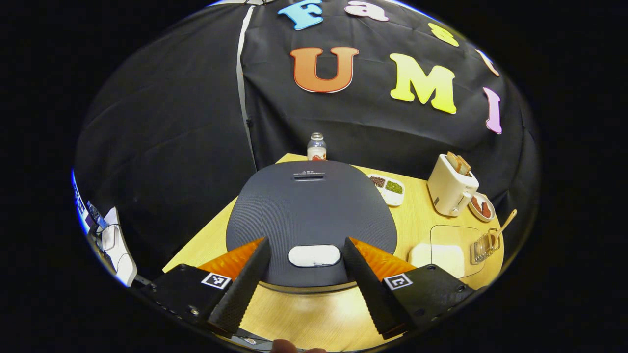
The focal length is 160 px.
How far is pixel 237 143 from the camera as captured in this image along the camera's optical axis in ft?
2.534

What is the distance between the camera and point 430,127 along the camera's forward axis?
539 mm

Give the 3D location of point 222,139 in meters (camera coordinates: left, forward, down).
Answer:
(0.463, 0.681, -0.231)

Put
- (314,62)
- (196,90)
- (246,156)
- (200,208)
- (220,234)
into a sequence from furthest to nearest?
(246,156), (200,208), (314,62), (196,90), (220,234)

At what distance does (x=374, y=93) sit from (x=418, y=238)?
0.646 meters

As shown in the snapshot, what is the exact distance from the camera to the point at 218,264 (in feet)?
0.268

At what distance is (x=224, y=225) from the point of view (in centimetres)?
36.7

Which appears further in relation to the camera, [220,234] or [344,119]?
[344,119]

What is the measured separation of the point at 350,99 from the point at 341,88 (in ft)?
0.242

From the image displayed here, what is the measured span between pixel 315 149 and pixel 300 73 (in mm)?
479

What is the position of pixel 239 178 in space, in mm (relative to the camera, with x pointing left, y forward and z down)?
(442, 870, -4)

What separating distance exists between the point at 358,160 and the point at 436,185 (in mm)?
414

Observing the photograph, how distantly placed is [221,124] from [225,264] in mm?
777

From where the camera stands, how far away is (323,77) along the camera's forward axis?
0.575 m

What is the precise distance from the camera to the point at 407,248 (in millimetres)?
300

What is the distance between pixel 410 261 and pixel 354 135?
2.046ft

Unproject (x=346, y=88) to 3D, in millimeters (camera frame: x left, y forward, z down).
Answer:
(-148, 576, -457)

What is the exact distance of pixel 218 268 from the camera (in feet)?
0.254

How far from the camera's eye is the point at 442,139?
1.783 feet

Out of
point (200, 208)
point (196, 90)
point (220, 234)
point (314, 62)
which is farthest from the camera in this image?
point (200, 208)

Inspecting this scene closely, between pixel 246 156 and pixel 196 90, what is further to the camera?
pixel 246 156

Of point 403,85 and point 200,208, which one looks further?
point 200,208

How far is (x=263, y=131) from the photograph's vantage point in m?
0.835
